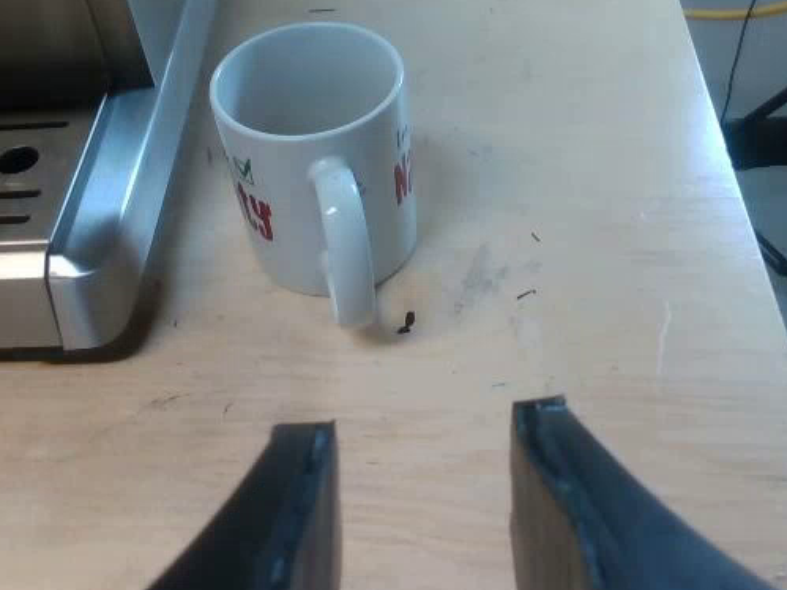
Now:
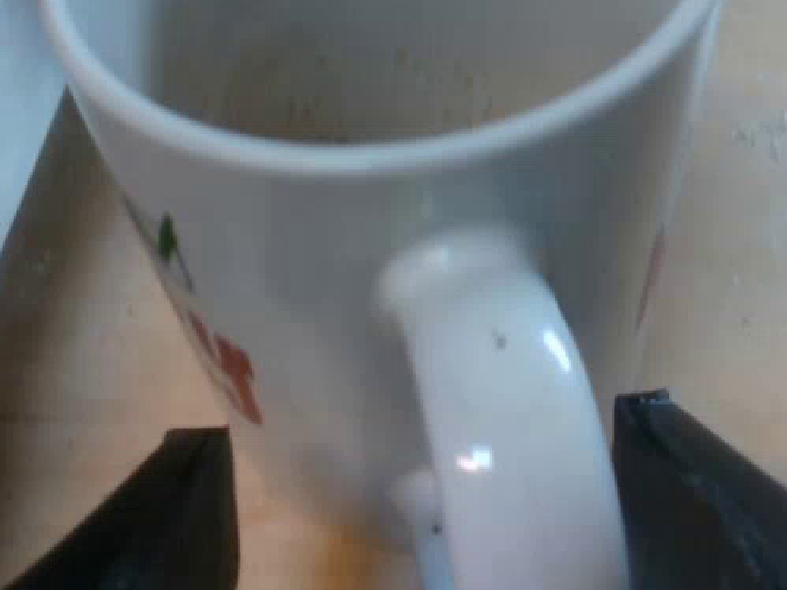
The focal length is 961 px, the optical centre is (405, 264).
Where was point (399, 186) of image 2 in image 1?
[311, 144]
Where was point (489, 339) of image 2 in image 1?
[334, 179]
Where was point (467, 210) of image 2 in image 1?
[329, 151]
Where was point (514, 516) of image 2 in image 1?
[339, 218]
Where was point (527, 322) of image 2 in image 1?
[344, 176]
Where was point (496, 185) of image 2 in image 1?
[336, 144]
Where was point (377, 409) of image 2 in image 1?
[310, 223]
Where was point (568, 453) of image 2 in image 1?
[352, 204]
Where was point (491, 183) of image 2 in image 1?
[334, 143]
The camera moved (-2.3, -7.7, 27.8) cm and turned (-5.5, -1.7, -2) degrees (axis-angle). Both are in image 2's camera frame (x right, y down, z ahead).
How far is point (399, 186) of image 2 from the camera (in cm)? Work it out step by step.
Match in image 1: (311, 144)
Lens distortion: small
Corrected for the turn = (311, 144) rotated by (5.5, 1.7, 2) degrees = (344, 47)
Shift in y = 47 − 186 = -139 px
Pixels from centre = 47 − 264 = -217 px
Depth = (focal length × move down − pixels from centre × move ahead) / shift = (961 × (-7.7) − (-217) × 27.8) / (-139) = (-7399.7 − (-6032.6)) / (-139) = -1367.1 / (-139) = 9.8 cm
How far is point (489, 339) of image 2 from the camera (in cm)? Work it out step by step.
Match in image 1: (334, 179)
Lens distortion: small
Corrected for the turn = (334, 179) rotated by (5.5, 1.7, 2) degrees = (367, 83)
Shift in y = 83 − 339 = -256 px
Pixels from centre = 83 − 264 = -181 px
Depth = (focal length × move down − pixels from centre × move ahead) / shift = (961 × (-7.7) − (-181) × 27.8) / (-256) = (-7399.7 − (-5031.8)) / (-256) = -2367.9 / (-256) = 9.2 cm
